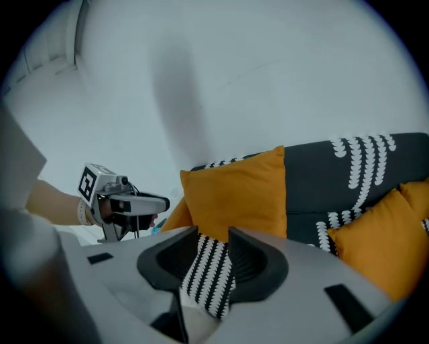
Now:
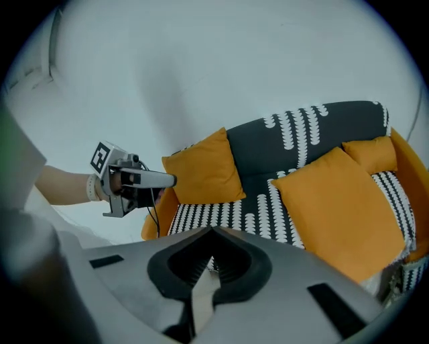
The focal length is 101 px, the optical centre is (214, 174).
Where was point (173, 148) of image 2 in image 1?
[196, 159]
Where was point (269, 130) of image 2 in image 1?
[338, 159]
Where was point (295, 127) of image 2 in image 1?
[366, 161]
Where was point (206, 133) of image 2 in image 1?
[246, 148]
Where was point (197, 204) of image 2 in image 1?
[218, 239]
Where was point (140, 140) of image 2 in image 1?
[158, 144]
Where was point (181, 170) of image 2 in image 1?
[206, 193]
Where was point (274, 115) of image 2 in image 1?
[344, 141]
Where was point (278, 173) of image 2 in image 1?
[330, 215]
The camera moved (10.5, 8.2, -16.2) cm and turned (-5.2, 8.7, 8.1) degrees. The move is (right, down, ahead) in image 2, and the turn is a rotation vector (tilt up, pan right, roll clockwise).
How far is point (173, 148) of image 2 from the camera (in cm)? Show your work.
In image 1: (196, 159)
Lens distortion: small
Without the rotation = (196, 159) rotated by (5.2, -8.7, -8.1) degrees = (176, 153)
Disparity in y = 153 - 148 = 5 px, too small to triangulate
Depth by eye ≈ 76.9 cm
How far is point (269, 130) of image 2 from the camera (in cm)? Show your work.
In image 1: (338, 159)
Lens distortion: too large to triangulate
Depth by eye ≈ 41.3 cm
